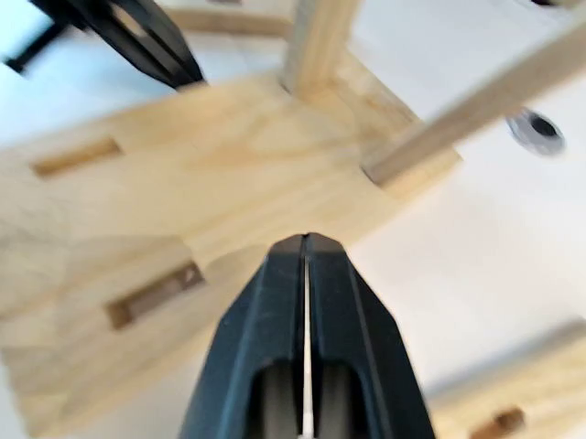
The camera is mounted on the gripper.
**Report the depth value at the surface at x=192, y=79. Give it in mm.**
Somewhere near 186 mm.

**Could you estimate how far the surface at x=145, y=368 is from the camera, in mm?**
I'd say 100 mm.

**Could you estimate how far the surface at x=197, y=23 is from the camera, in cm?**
Roughly 21.8 cm.

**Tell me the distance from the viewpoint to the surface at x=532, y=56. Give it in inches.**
Estimated at 3.2 in.

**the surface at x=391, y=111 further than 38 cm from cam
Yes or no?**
No.

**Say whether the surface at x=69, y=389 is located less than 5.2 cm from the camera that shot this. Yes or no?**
No.

